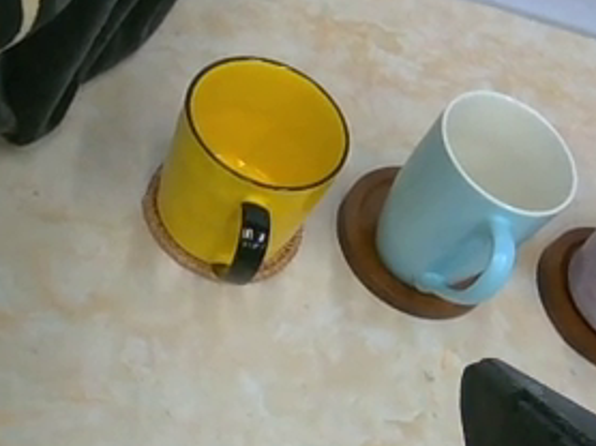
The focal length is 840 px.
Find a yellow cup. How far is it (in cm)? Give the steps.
Position in the image: (262, 142)
Endpoints: (182, 247), (302, 75)
Span in the image = sqrt((302 - 182)^2 + (247 - 75)^2) = 210 px
Actual span: about 11.4 cm
Depth = focal length * actual span / span in the image = 840 * 11.4 / 210 = 45.6 cm
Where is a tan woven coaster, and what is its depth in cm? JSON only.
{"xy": [172, 249], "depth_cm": 47.6}
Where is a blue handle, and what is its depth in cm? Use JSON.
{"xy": [496, 273], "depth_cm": 41.3}
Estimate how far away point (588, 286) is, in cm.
52.4
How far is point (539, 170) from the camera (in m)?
0.47
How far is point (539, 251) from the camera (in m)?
0.57
